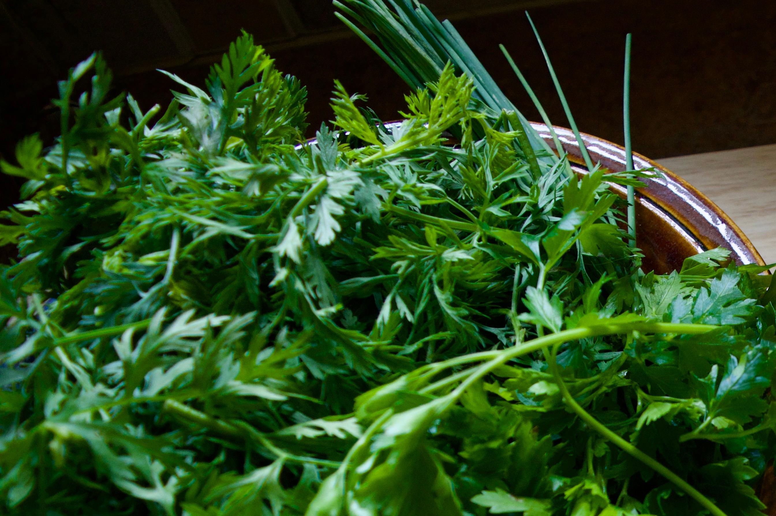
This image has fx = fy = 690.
the chive at 628,143 camera range = 38 cm
nearest to cam (the parsley stem at 100,332|the ceramic bowl at 662,208) = the parsley stem
depth reading for the surface at 714,175 = 51 cm
the surface at 18,408/the surface at 429,126 farther from lens = the surface at 429,126
true distance the chive at 628,143 to the parsley stem at 100,332 = 28 cm
depth of the surface at 721,188 = 50 cm
distance from the surface at 429,126 to the ceramic bowl at 662,208 = 15 cm
